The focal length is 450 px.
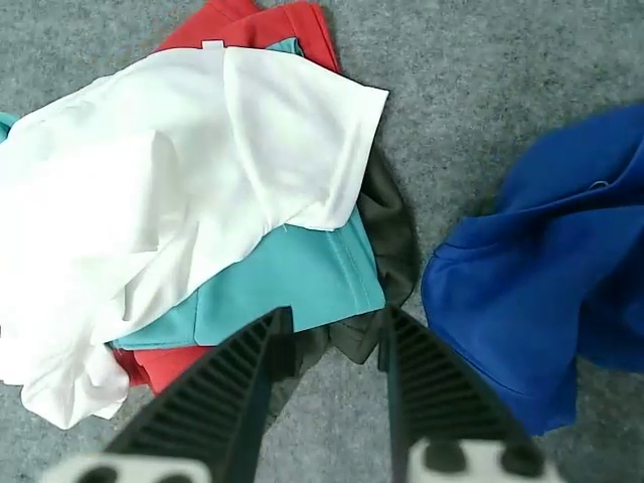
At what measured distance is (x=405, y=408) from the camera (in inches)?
3.53

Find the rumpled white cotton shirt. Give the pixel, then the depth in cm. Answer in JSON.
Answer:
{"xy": [180, 191], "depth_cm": 21.2}

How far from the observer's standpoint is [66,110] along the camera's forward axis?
27.2 cm

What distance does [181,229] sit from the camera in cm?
21.0

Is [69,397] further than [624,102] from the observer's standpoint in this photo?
No

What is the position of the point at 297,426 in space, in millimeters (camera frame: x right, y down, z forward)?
(-14, 117, 290)

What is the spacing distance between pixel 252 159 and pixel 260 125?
0.025m

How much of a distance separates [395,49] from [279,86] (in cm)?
8.9

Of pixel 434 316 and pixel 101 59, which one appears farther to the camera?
pixel 101 59

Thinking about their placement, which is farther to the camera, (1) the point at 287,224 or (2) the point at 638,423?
(2) the point at 638,423

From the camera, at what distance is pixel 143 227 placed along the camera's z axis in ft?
0.605

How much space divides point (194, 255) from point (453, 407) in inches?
6.01

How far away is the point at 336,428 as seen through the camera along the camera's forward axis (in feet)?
0.937

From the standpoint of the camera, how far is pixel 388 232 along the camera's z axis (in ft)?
0.886

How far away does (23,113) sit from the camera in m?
0.346

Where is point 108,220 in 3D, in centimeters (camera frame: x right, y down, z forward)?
(-8.6, -0.9, 18.5)

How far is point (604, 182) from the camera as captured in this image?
0.682 feet

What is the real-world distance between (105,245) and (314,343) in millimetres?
126
